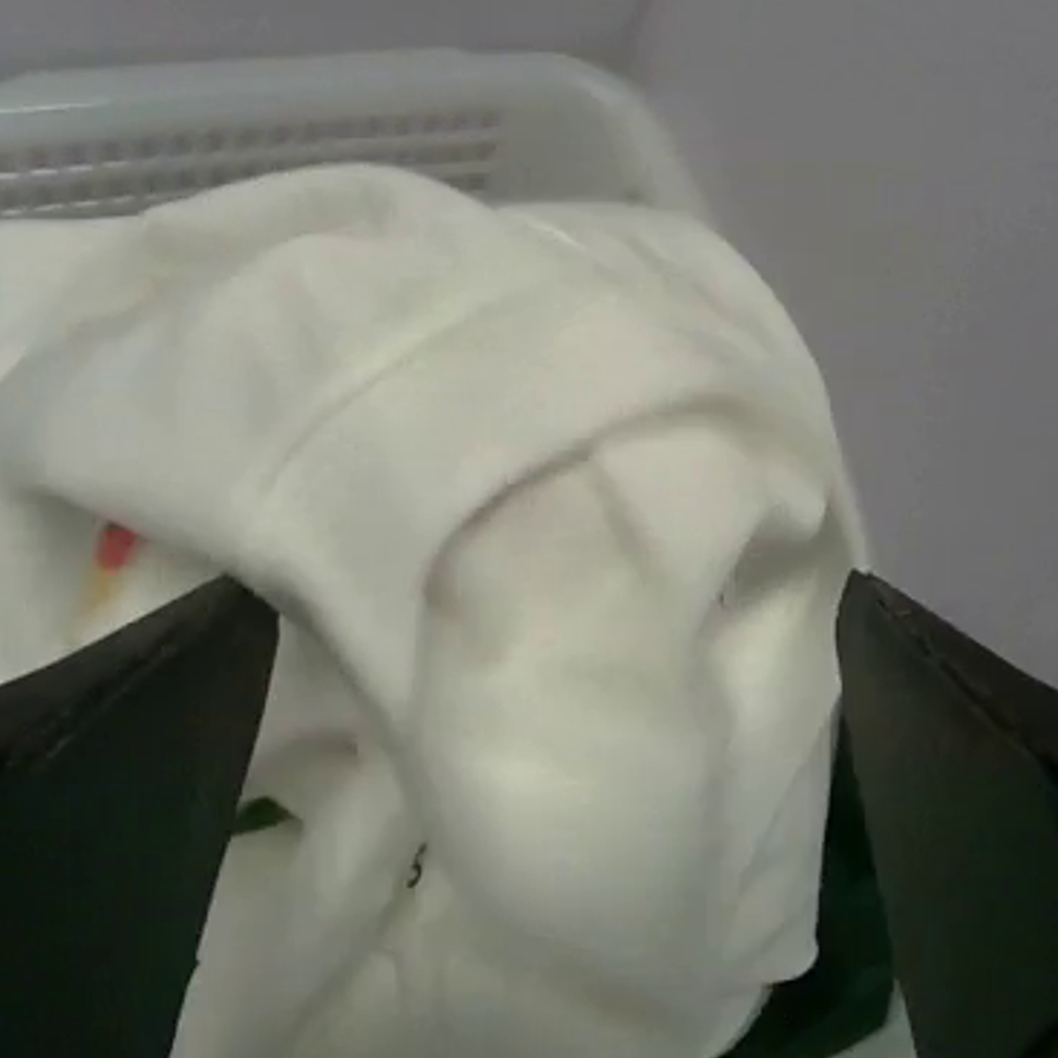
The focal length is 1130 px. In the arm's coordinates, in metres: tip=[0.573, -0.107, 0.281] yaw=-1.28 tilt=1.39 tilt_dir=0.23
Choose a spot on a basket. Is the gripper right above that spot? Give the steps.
Basket: at (514, 128)
Spot straight below the gripper: (384, 828)
Gap right in the image ≈ 0.020 m
Gap up in the image ≈ 0.237 m
Image right, in the arm's axes = (cos(yaw), sin(yaw)) = (cos(-1.28), sin(-1.28)) = (0.287, -0.958)
Image up, in the arm's axes = (-sin(yaw), cos(yaw)) = (0.958, 0.287)
Move = gap right × image right + gap up × image up = 0.020 × (0.287, -0.958) + 0.237 × (0.958, 0.287) = (0.233, 0.049) m
New position = tip + move = (0.573, -0.107) + (0.233, 0.049) = (0.806, -0.058) m
Distance to move = √(0.233² + 0.049²) = 0.238 m
Lined up (within 0.02 m)? 0.238 ≥ 0.02, so no
